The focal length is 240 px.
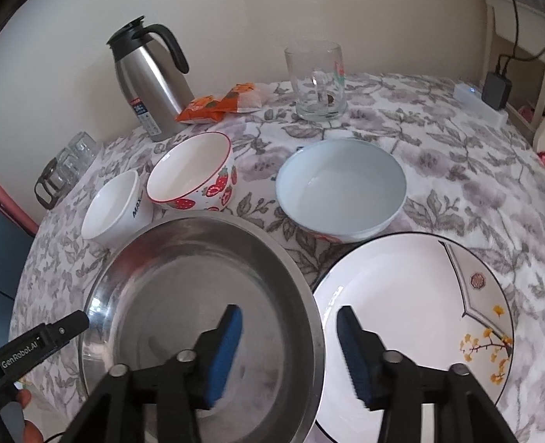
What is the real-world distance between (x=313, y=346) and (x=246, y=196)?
0.20m

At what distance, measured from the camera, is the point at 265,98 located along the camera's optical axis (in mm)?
408

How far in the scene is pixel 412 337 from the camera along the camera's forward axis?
0.15m

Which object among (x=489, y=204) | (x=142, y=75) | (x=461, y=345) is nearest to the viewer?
(x=461, y=345)

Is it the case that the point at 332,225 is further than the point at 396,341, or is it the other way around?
the point at 332,225

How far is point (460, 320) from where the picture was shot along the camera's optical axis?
0.14 metres

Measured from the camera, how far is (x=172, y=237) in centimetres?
20.9

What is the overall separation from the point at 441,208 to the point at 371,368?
21.4 centimetres

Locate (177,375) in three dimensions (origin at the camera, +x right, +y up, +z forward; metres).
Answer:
(-0.032, -0.048, 0.061)

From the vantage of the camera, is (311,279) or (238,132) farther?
(238,132)

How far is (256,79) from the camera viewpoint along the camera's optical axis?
48.9 centimetres

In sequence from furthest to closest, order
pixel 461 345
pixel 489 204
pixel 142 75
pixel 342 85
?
pixel 142 75 > pixel 342 85 > pixel 489 204 > pixel 461 345

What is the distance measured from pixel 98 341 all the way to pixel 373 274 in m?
0.27

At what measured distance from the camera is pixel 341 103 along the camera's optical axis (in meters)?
0.32

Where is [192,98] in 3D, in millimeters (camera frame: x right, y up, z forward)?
(-172, 265, 444)

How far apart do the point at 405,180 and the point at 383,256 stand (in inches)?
2.64

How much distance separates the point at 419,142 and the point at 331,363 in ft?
0.95

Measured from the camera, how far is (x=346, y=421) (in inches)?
4.64

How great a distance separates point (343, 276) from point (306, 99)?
266mm

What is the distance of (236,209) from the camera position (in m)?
0.28

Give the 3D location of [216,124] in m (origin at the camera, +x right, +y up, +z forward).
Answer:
(-0.105, 0.181, 0.413)

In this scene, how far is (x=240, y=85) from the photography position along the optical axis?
0.41 meters

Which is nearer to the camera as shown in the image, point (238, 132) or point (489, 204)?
point (489, 204)
